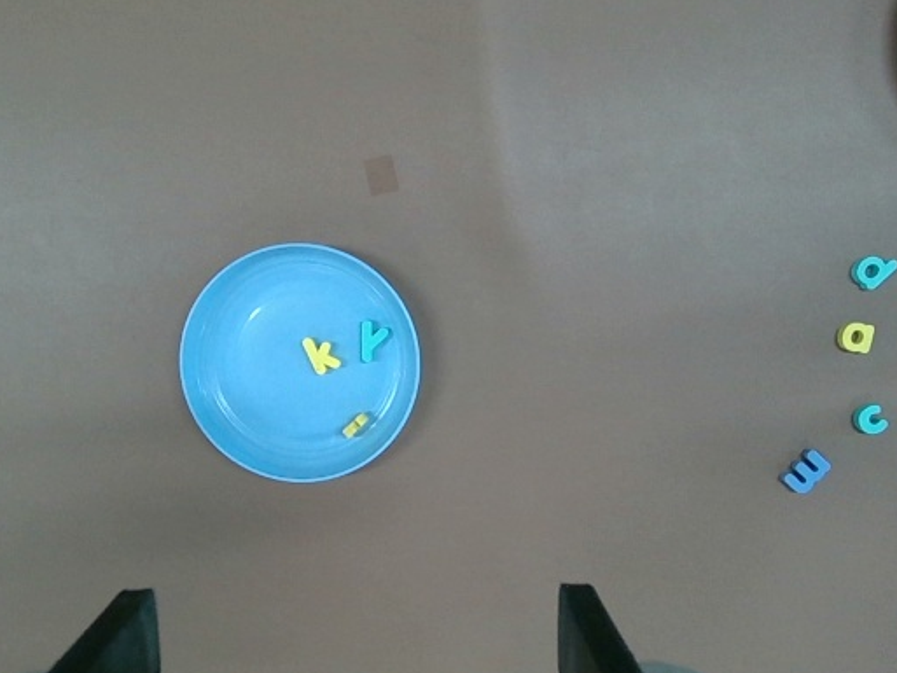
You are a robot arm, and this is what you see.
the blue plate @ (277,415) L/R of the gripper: left
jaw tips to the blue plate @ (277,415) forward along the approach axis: 41 centimetres
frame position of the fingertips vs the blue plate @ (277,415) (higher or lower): lower
